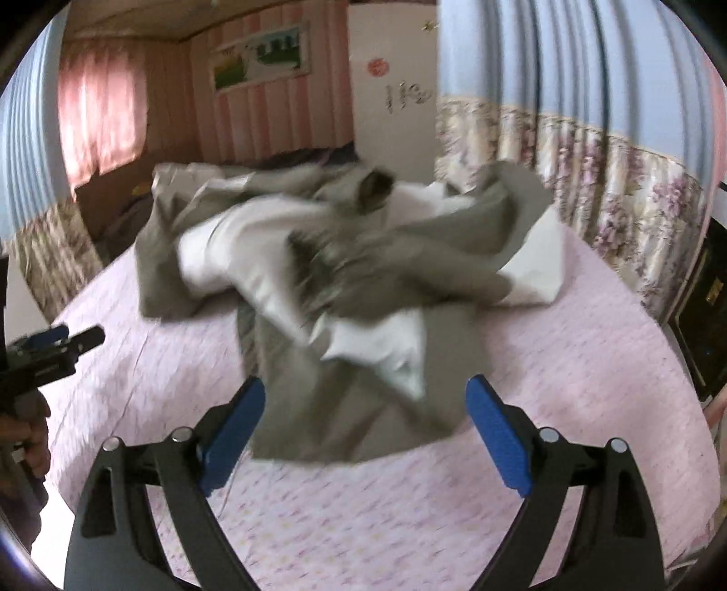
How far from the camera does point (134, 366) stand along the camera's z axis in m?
0.227

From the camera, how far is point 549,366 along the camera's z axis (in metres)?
0.205

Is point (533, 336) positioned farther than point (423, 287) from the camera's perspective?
Yes

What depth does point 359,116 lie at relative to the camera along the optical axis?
222.3 cm

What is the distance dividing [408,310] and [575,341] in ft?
0.599

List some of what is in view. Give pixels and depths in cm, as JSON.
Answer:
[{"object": "flat grey hem", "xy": [355, 428], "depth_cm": 17.9}]

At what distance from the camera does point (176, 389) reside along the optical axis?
0.681 feet

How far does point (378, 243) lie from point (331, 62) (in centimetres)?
334.9

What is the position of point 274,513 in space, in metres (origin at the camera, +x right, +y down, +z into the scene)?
(-0.057, 0.134, 0.131)

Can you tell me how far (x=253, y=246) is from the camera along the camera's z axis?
8.43 inches

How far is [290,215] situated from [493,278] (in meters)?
0.191

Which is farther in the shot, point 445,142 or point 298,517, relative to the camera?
point 445,142

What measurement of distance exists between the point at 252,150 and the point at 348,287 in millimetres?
3640

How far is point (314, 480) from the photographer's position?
15.1 cm

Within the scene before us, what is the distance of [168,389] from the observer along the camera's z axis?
207 millimetres

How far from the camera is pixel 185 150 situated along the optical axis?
8.772 ft

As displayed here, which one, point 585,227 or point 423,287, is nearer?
point 423,287

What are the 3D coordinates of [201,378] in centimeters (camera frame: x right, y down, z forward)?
(-15.0, 7.4, 21.9)
